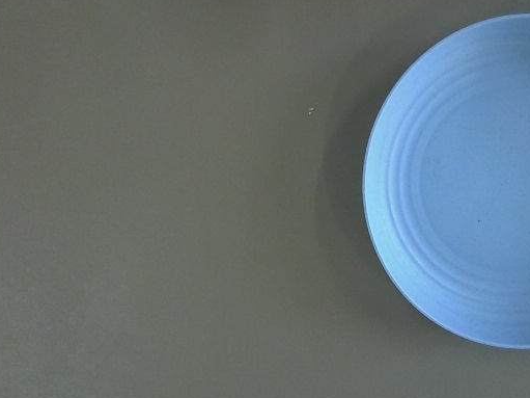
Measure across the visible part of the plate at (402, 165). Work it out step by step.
True size: about 22.4 cm
Edge pixels: (506, 16), (506, 347)
Size in the image = 347 - 16 = 331 px
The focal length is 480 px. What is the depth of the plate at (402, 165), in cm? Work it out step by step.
Distance = focal length * true size / size in the image = 480 * 22.4 / 331 = 32.5 cm
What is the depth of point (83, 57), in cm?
33.0
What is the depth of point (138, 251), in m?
0.339
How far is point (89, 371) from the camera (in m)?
0.341
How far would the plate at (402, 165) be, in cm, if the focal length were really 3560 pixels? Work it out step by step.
Distance = focal length * true size / size in the image = 3560 * 22.4 / 331 = 240.9 cm
